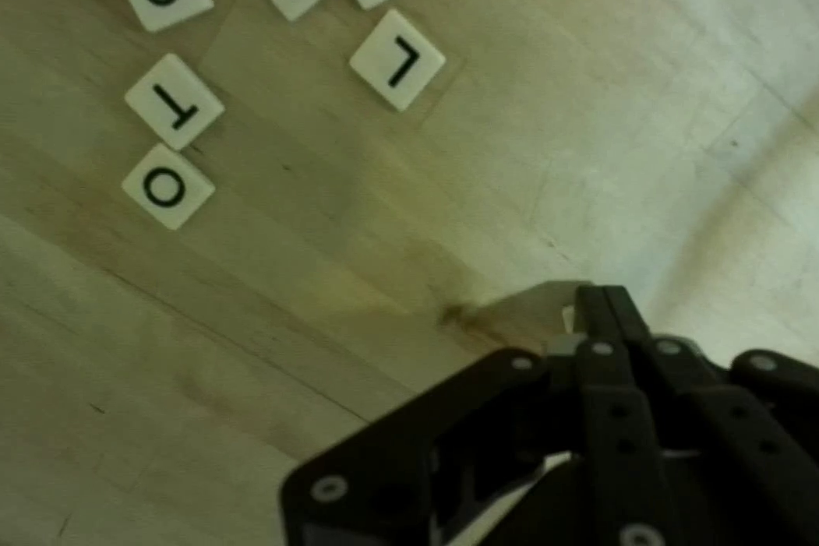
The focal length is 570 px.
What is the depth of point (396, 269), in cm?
17.6
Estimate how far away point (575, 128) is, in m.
0.162
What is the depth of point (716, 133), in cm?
16.4
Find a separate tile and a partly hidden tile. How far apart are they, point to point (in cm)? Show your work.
Separate tile: at (399, 60), depth ≈ 15.1 cm
Partly hidden tile: at (170, 188), depth ≈ 16.1 cm
Offset across the image ≈ 7.4 cm
Depth offset = 16.1 - 15.1 = 1.0 cm
Straight-line distance = √(offset across the image² + depth offset²) = √(7.4² + 1.0²) = 7.5 cm
